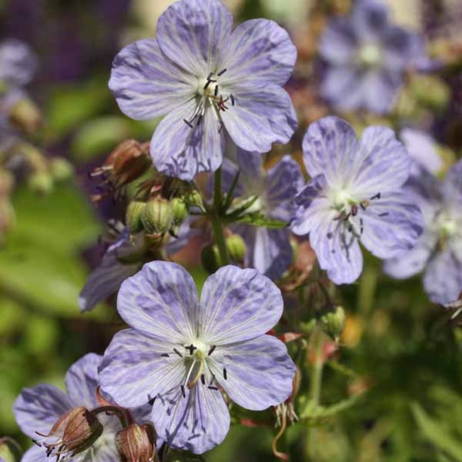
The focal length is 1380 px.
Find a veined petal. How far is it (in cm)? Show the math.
Position in the image: (149, 81)
Edge pixels: (113, 62), (186, 101)
Size in pixels = √((186 - 113)² + (101 - 62)²) = 83 px
Real size ≈ 1.7 cm
Distance = focal length × real size / size in pixels = 1380 × 1.7 / 83 = 28.3 cm
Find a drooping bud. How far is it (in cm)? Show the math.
Position in the image: (72, 433)
Edge pixels: (46, 447), (97, 419)
Size in pixels = √((97 - 46)² + (447 - 419)²) = 58 px
Real size ≈ 1.2 cm
Distance = focal length × real size / size in pixels = 1380 × 1.2 / 58 = 28.6 cm
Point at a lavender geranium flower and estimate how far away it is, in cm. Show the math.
Position in the image: (196, 350)
Edge pixels: (99, 373), (277, 339)
Size in pixels = √((277 - 99)² + (373 - 339)²) = 181 px
Real size ≈ 3.6 cm
Distance = focal length × real size / size in pixels = 1380 × 3.6 / 181 = 27.4 cm
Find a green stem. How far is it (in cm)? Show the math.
Position in the image: (218, 219)
Edge pixels: (216, 171), (222, 265)
Size in pixels = √((222 - 216)² + (265 - 171)²) = 94 px
Real size ≈ 2.0 cm
Distance = focal length × real size / size in pixels = 1380 × 2.0 / 94 = 29.4 cm
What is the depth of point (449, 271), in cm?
33.6
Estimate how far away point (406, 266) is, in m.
0.344
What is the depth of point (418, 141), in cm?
36.5
